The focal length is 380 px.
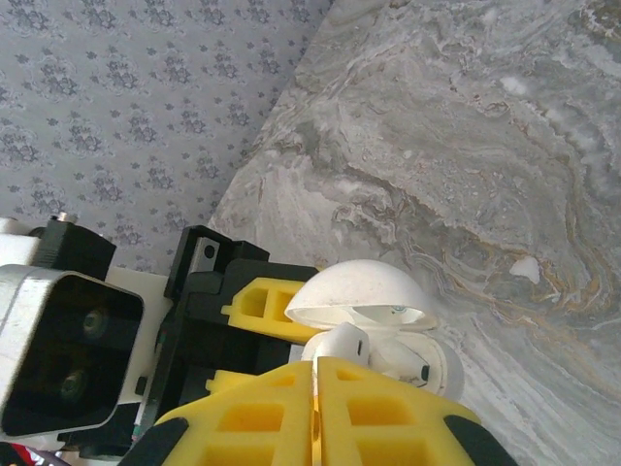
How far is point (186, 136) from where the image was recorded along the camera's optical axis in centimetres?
66.7

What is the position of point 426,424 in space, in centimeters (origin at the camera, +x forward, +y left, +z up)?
(6.1, -1.9, -3.1)

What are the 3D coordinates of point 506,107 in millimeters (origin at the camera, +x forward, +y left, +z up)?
(339, -175, 113)

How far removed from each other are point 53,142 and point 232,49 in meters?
0.327

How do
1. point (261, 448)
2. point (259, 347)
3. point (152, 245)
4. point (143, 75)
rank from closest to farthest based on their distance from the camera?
point (261, 448), point (259, 347), point (143, 75), point (152, 245)

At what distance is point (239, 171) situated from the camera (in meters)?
0.678

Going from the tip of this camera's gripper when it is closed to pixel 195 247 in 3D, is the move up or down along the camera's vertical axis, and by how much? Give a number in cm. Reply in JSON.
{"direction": "up", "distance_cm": 2.9}

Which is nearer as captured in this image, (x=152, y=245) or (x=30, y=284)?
(x=30, y=284)

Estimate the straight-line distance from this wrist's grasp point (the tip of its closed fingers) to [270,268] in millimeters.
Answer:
56

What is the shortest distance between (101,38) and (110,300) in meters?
0.594

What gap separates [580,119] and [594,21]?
96 mm

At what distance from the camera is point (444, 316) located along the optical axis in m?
0.303

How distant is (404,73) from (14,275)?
458mm

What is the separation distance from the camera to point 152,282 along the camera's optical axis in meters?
0.160

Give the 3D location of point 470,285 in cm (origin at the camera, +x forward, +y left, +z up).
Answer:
(29.8, -12.4, -4.2)

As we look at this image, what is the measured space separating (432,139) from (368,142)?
0.297 feet

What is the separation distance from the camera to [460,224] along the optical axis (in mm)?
325

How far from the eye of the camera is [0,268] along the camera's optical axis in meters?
0.102

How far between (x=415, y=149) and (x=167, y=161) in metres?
0.449

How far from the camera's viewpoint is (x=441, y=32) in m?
0.442

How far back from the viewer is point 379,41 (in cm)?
52.6

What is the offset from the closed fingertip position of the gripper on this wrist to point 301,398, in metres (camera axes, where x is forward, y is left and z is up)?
(-0.023, 0.003, 0.005)

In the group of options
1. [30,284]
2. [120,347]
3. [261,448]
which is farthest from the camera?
[120,347]

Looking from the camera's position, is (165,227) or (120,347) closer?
(120,347)

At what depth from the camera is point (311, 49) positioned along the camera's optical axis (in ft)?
2.198

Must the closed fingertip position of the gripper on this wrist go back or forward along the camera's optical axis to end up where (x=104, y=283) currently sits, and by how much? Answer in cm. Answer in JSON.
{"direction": "forward", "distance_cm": 2.1}

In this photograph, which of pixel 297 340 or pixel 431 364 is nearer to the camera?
pixel 431 364
